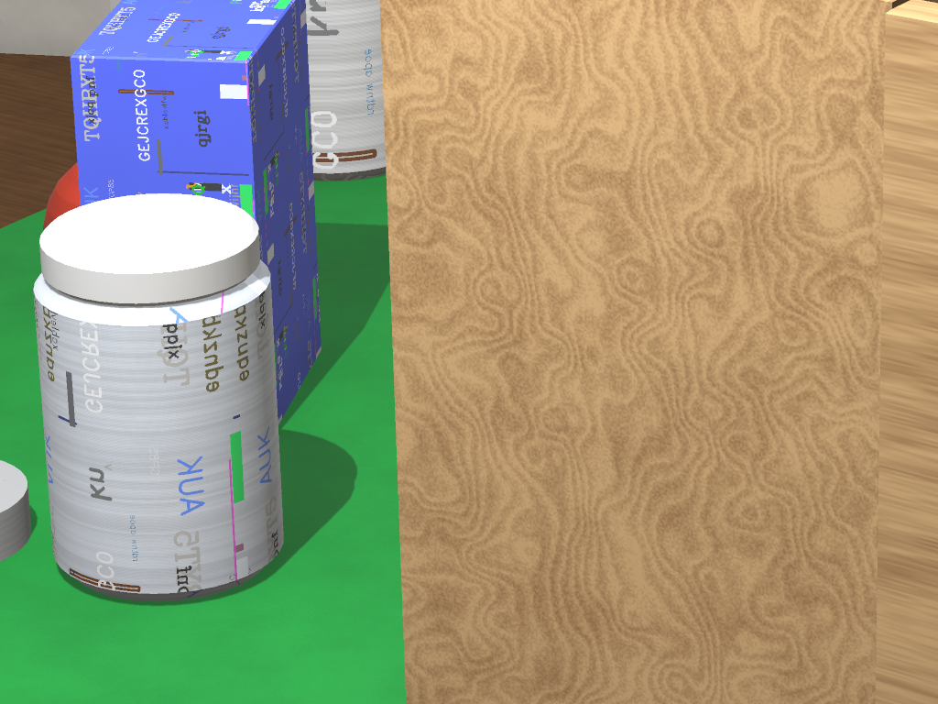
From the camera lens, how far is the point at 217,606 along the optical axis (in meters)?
1.36

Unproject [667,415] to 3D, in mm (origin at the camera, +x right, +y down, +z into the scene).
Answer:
(59, 19, 1142)

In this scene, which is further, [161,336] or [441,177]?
[161,336]

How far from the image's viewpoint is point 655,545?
116.1 centimetres

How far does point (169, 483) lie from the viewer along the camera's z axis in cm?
134.6

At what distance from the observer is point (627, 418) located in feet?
3.78

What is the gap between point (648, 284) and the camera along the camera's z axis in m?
1.13

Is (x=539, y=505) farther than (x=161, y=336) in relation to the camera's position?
No

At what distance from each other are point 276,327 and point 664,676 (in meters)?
0.37

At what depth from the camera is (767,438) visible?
112.2cm

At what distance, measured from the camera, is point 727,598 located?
3.777ft

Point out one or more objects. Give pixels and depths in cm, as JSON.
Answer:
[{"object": "jar", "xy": [158, 396], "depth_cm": 133.3}]

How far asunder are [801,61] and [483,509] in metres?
0.20

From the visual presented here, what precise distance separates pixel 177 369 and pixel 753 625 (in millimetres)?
272

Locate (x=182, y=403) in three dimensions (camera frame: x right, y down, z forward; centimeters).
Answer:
(-10.0, 1.8, 133.6)

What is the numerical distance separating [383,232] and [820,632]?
0.61 m

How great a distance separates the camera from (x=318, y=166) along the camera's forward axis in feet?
5.81

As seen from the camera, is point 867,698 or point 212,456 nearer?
point 867,698
